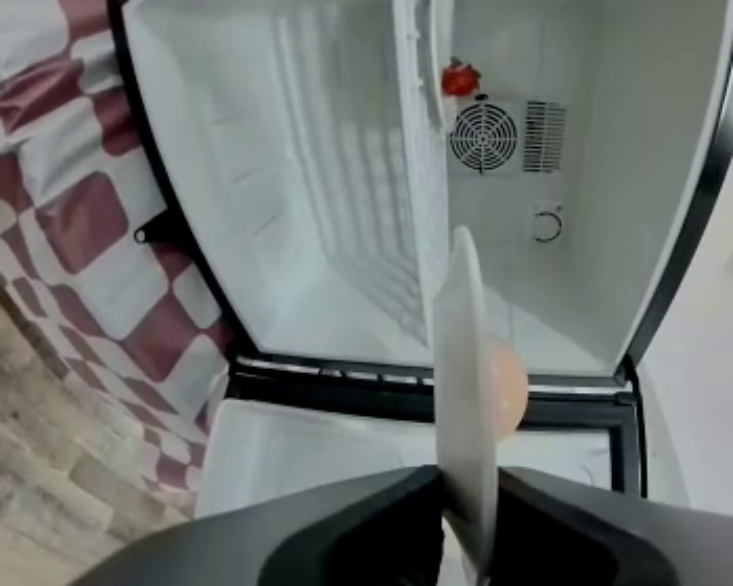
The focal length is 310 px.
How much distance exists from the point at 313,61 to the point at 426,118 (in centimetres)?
22.7

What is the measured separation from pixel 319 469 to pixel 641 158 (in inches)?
15.97

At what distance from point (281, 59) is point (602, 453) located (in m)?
0.555

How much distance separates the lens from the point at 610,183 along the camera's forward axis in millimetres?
242

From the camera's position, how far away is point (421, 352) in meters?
0.327

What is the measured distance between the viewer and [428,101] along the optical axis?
0.768 ft

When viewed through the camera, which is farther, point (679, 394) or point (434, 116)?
point (679, 394)

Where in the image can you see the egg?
(512, 390)

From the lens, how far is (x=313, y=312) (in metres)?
0.425

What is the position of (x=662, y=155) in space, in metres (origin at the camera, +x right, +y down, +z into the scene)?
(0.200, -0.106, 0.151)

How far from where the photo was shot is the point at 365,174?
0.435 meters

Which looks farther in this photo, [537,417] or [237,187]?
[237,187]

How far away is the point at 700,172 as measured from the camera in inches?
4.74

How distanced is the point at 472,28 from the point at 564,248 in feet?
0.990

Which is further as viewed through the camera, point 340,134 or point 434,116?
point 340,134

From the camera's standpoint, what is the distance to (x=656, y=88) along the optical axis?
0.480 feet

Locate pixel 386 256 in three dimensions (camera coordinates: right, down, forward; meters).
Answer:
(0.030, -0.057, 0.497)

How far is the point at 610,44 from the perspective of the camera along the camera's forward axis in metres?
0.207

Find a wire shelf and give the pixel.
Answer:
[413,99]

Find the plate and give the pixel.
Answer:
(461, 394)
